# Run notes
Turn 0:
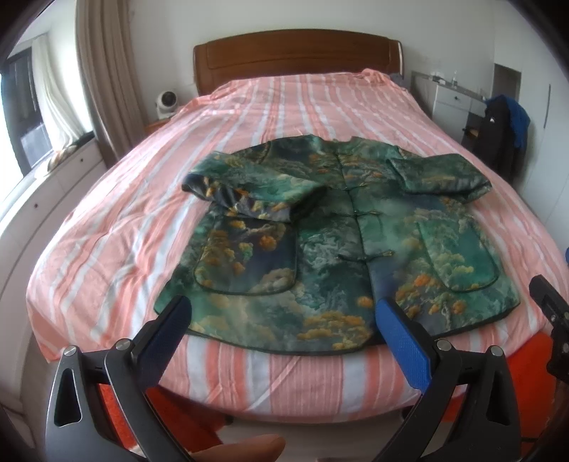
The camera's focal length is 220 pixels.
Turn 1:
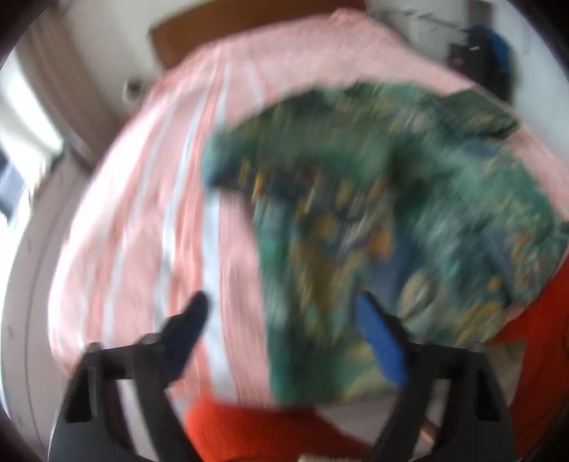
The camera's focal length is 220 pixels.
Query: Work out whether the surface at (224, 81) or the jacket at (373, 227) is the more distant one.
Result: I think the surface at (224, 81).
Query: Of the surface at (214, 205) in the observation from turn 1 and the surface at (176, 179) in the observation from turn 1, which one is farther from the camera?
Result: the surface at (176, 179) in the observation from turn 1
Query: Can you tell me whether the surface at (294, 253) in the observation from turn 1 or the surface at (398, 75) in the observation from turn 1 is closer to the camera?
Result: It looks like the surface at (294, 253) in the observation from turn 1 is nearer.
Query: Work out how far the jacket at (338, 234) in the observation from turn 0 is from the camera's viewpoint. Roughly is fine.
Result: 0.32 meters.
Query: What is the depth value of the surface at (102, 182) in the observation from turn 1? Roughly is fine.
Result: Estimated at 0.53 meters.
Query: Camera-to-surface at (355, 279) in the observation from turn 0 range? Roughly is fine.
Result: Roughly 0.27 meters.
